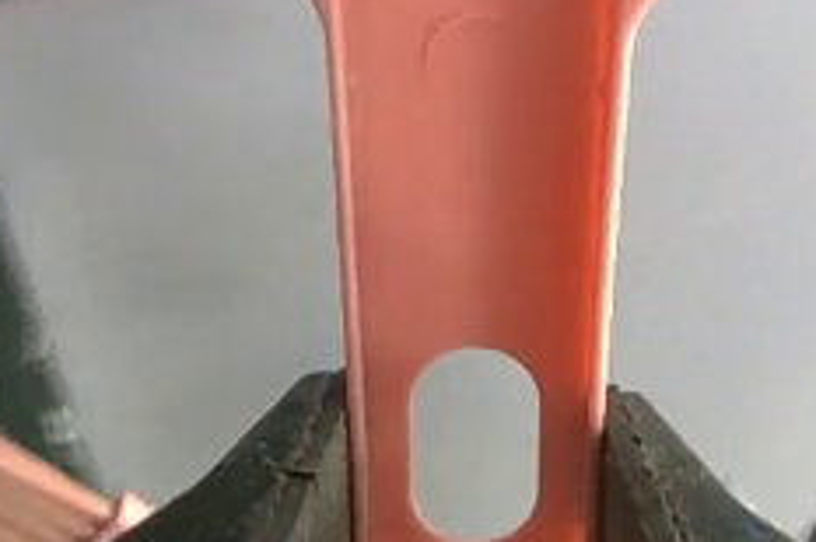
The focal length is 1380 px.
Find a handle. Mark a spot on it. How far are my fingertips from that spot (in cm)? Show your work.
Where the fingertips would meet: at (475, 416), depth ~ 14.9 cm
Handle: at (474, 12), depth ~ 11.4 cm
Forward = object depth - fingertip depth = 11.4 - 14.9 = -3.5 cm
Right of the fingertips ~ 0.0 cm
Down from the fingertips ~ -3.8 cm
Total distance = sqrt(forward**2 + right**2 + down**2) = sqrt((-3.5)**2 + 0.0**2 + (-3.8)**2) = 5.2 cm
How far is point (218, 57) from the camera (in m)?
0.707
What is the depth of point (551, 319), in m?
0.128
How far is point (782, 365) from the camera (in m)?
0.729
